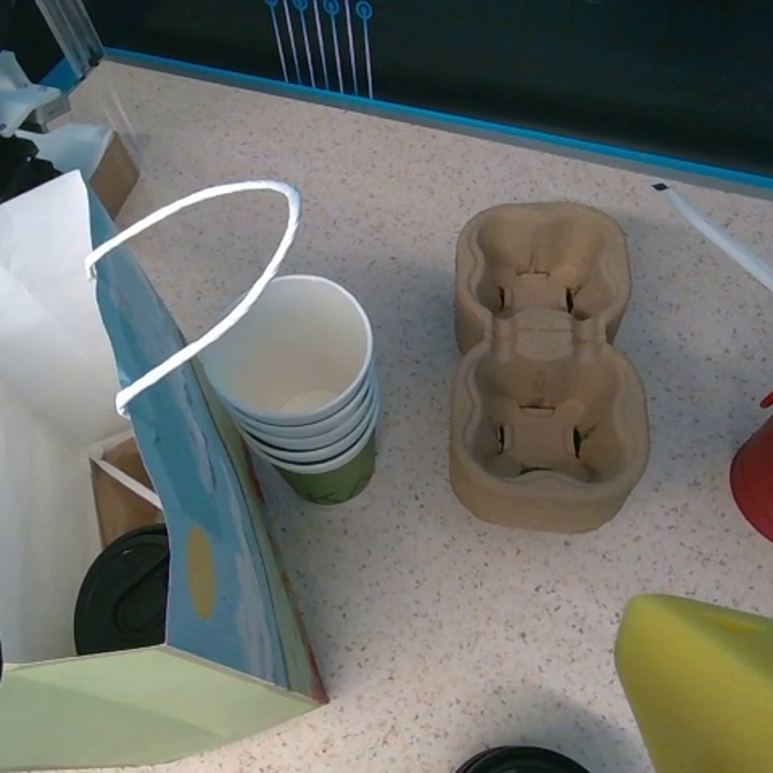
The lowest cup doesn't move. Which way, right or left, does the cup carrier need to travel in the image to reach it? Left.
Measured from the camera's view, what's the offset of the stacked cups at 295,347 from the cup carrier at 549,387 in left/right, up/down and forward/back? 0.158m to the left / 0.025m up / 0.004m back.
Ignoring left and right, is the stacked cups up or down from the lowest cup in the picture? Up.
